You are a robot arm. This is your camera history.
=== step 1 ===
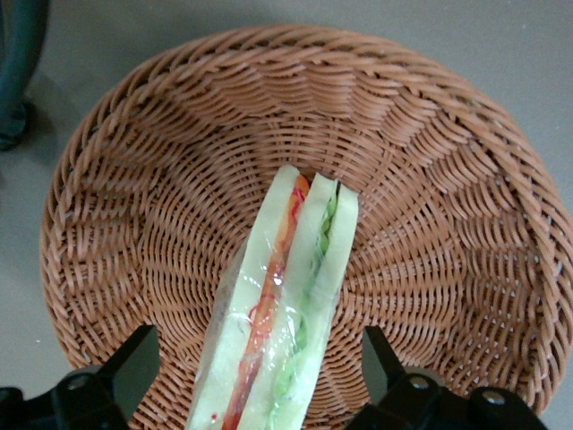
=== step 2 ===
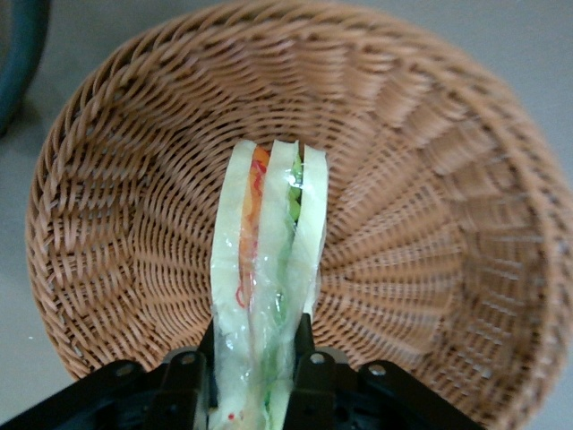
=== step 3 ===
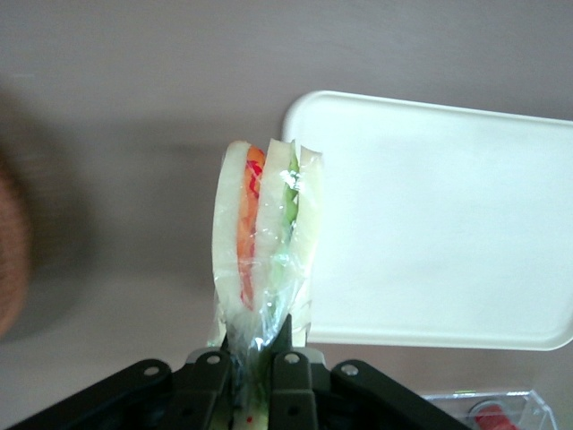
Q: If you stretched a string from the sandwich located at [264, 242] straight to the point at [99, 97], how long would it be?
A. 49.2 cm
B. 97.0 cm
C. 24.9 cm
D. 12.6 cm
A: C
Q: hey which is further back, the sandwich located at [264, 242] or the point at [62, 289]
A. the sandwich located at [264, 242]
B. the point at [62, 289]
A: B
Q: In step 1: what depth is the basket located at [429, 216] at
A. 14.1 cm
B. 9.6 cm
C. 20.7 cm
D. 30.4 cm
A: C
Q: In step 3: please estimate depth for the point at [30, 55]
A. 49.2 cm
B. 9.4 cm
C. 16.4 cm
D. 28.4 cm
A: D
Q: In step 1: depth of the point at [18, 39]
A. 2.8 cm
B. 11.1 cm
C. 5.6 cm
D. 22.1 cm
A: D
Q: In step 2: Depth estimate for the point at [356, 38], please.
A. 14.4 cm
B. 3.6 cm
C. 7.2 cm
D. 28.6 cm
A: A
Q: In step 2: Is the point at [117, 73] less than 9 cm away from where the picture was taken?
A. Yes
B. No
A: B
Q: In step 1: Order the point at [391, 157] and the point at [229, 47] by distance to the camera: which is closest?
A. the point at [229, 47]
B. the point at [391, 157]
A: A
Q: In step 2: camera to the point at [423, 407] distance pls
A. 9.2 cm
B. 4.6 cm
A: A
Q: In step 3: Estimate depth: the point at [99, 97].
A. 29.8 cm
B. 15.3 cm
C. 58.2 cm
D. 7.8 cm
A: A
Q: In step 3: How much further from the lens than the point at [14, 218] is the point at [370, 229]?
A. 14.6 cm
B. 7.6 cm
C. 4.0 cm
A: B
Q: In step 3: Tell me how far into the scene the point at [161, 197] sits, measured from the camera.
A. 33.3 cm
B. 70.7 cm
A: A
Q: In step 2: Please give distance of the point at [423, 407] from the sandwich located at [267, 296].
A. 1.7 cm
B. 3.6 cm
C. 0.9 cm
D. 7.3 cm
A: D
